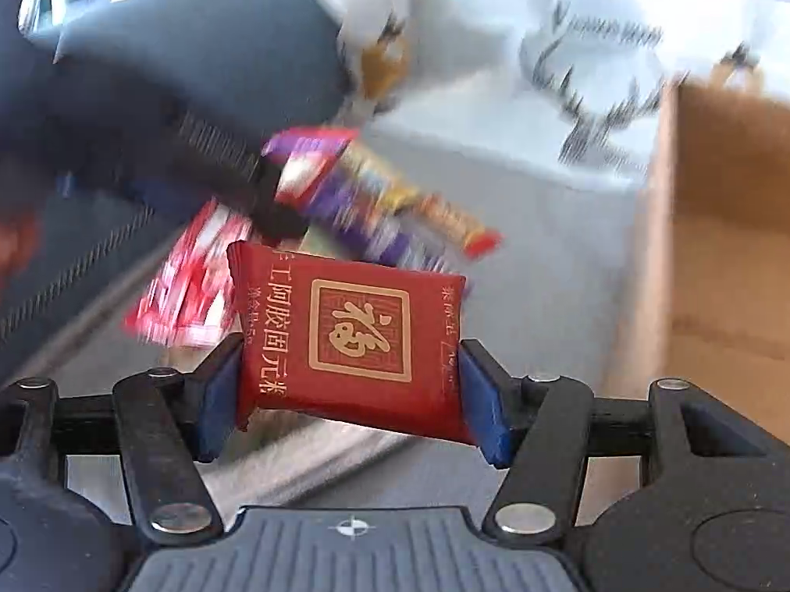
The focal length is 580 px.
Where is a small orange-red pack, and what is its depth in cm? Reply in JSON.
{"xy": [349, 342], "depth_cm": 12.0}
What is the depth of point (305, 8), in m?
0.555
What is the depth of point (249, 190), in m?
0.191
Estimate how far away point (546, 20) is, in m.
0.594
